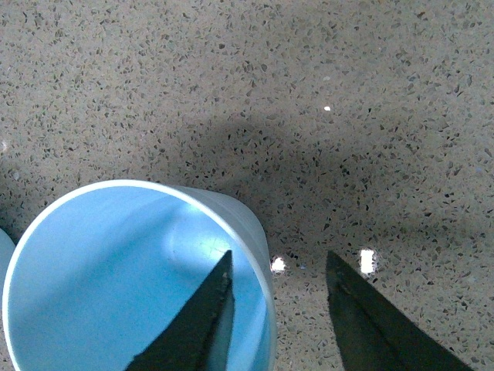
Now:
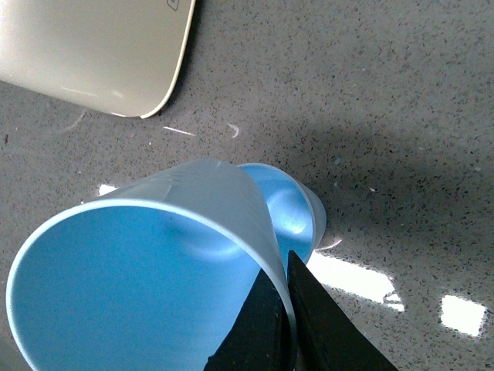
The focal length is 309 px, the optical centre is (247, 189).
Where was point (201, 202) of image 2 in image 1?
moved
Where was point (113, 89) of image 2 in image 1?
out of view
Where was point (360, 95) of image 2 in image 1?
[16, 81]
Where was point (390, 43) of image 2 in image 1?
[30, 5]
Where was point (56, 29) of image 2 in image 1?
out of view
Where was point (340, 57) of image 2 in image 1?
out of view
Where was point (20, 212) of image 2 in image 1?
out of view
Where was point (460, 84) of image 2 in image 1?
[117, 48]
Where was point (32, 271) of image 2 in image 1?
on the gripper
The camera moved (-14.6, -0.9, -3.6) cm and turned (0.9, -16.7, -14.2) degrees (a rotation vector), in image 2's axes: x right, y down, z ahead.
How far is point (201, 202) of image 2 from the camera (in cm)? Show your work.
In image 1: it moved, so can't triangulate
Depth by eye ≈ 8.0 cm
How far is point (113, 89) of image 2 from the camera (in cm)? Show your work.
In image 1: out of view, so can't triangulate
Depth by eye ≈ 27.4 cm
